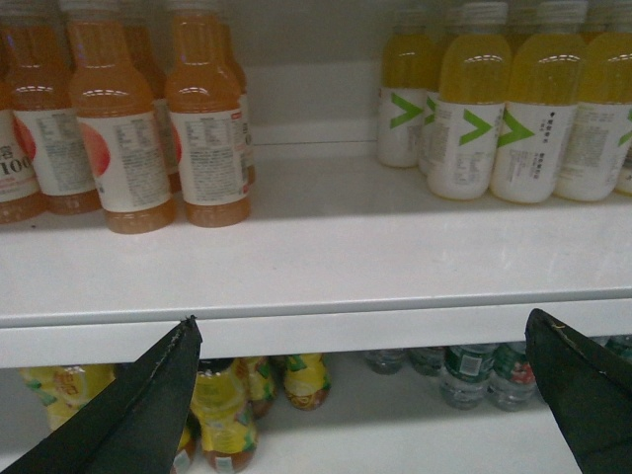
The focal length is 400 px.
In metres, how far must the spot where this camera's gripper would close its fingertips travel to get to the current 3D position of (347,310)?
0.173

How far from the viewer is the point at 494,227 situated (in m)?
0.368

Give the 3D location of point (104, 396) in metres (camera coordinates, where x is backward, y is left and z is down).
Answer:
(-0.071, 0.040, 0.027)

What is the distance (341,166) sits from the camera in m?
0.526

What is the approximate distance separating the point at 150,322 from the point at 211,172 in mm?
141

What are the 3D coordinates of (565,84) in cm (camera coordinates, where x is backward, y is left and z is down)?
(-35.0, -21.5, -14.7)

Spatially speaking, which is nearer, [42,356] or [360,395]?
[42,356]

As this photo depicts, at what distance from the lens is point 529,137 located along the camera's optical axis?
37.2cm

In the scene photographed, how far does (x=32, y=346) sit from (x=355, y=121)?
43.8 centimetres

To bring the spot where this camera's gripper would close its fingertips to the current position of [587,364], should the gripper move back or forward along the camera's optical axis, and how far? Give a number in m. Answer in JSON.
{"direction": "back", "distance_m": 0.021}

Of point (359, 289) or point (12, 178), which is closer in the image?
point (359, 289)

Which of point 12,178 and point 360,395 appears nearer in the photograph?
point 12,178

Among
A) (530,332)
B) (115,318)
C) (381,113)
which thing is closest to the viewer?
(530,332)

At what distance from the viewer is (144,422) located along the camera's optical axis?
0.072m

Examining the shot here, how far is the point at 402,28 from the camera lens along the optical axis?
44.8 centimetres

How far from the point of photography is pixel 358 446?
501mm

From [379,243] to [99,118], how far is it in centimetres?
25.0

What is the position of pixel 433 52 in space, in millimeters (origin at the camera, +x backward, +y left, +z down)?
(-447, -123, -223)

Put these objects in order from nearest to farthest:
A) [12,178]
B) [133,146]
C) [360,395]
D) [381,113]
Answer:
[133,146]
[12,178]
[381,113]
[360,395]

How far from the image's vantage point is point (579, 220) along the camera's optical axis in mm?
379

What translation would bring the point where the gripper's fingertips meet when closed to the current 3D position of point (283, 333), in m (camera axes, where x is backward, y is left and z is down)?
(-0.168, 0.037, 0.035)

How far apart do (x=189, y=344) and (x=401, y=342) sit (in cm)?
20.8

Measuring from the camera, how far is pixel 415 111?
1.543ft

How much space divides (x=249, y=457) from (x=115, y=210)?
316mm

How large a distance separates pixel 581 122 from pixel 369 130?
25.4 centimetres

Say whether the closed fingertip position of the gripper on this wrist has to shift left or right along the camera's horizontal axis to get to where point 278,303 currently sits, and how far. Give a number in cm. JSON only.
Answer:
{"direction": "left", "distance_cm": 4.0}

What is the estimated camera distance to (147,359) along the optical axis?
0.264ft
